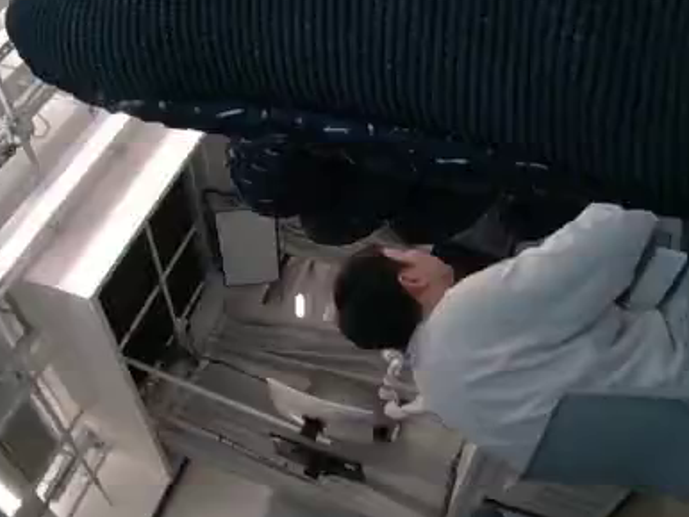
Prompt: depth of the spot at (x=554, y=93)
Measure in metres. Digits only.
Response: 0.062

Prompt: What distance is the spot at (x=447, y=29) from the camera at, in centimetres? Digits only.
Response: 6.4

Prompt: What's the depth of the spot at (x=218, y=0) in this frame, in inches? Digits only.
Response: 2.8

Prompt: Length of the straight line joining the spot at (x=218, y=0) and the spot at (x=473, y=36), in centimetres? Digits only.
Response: 2.5

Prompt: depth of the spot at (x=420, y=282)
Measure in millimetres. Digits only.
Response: 1235

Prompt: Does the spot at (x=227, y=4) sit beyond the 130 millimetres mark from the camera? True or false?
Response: false

